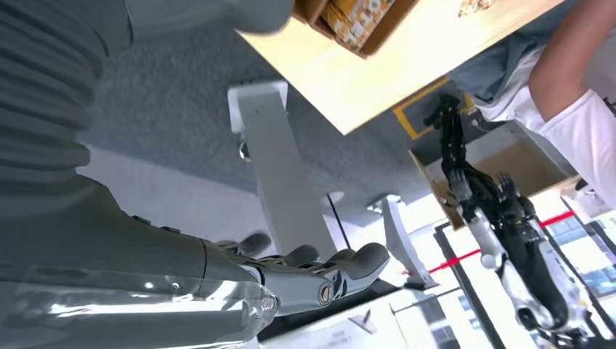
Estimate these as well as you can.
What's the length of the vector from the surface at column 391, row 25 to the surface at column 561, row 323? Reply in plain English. I get 1741 millimetres.
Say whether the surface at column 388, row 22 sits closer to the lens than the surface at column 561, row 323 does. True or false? true
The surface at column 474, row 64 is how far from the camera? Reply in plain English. It's roughly 842 millimetres from the lens.
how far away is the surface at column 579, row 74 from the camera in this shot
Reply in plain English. 595 millimetres from the camera.
